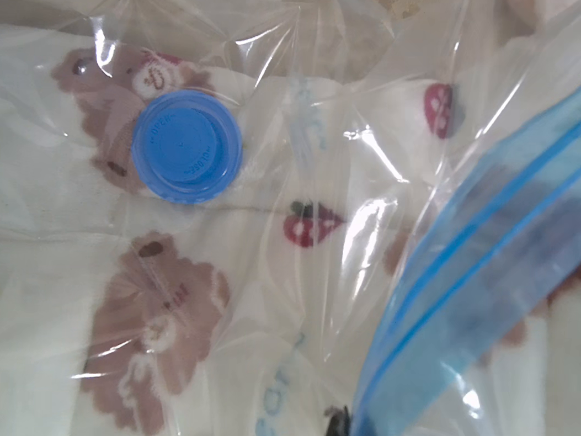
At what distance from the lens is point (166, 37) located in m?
0.25

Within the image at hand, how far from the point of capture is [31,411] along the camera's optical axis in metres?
0.19

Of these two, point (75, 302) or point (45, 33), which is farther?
point (45, 33)

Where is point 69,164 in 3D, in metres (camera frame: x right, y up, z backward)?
(-0.113, 0.026, -0.221)

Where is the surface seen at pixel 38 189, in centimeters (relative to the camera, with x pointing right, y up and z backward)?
(-12.6, 1.4, -21.9)

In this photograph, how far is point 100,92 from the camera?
0.23m

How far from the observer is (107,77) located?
0.764ft

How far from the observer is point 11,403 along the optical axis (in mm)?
189

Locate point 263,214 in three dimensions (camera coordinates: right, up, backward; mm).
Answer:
(-13, 2, -219)

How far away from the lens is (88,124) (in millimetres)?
225

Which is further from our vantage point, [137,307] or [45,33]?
[45,33]

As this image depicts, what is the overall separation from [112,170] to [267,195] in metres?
0.08

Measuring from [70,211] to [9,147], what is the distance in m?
0.04

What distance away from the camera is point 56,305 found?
0.20 m

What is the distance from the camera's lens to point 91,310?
8.11 inches

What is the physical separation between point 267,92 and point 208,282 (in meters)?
0.11

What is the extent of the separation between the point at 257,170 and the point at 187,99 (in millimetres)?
54

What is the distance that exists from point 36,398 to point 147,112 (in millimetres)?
141

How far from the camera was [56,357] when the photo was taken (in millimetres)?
198

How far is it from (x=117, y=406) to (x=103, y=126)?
0.14m
